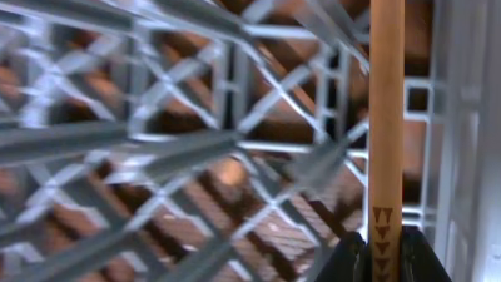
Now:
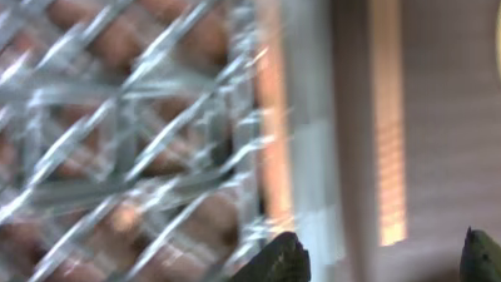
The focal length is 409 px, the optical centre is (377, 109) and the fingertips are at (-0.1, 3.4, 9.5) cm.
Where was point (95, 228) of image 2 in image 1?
[201, 182]
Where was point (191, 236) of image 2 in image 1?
[304, 204]
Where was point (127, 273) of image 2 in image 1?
[231, 236]
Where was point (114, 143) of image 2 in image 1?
[229, 84]
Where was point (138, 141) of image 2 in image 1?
[256, 86]
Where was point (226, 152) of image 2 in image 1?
[358, 113]
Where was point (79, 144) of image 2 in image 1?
[192, 79]
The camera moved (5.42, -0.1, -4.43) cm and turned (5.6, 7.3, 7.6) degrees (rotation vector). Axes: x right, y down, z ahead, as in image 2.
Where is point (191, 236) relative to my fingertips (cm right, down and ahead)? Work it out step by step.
In image 1: (304, 204)
Lens distortion: small
Corrected for the turn = (304, 204) rotated by (-5.6, -7.3, -7.6) degrees = (263, 264)
Shift in x = 263 - 191 = 72 px
Pixels from centre = 263 - 377 = -114 px
Depth = (focal length * move right - pixels from centre * move ahead) / shift = (409 * 5.42 - (-114) * (-4.43)) / 72 = (2216.78 - 505.02) / 72 = 1711.76 / 72 = 23.8 cm
Right of the camera: about -11.0 cm
Down from the camera: about 7.5 cm
Offset = (right, down, depth) - fingertips = (-11.0, 7.5, 23.8) - (-0.1, 3.4, 9.5) = (-10.9, 4.1, 14.3) cm
If I closed now, would that point be between the fingertips? no
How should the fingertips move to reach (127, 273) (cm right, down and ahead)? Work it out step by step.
In image 1: (231, 236)
Lens distortion: small
Corrected for the turn = (231, 236) rotated by (-5.6, -7.3, -7.6) degrees = (185, 314)
Shift in x = 185 - 127 = 58 px
Pixels from centre = 185 - 377 = -192 px
Depth = (focal length * move right - pixels from centre * move ahead) / shift = (409 * 5.42 - (-192) * (-4.43)) / 58 = (2216.78 - 850.56) / 58 = 1366.22 / 58 = 23.6 cm
Right of the camera: about -14.7 cm
Down from the camera: about 9.6 cm
Offset = (right, down, depth) - fingertips = (-14.7, 9.6, 23.6) - (-0.1, 3.4, 9.5) = (-14.6, 6.2, 14.1) cm
If I closed now, would that point be between the fingertips? no
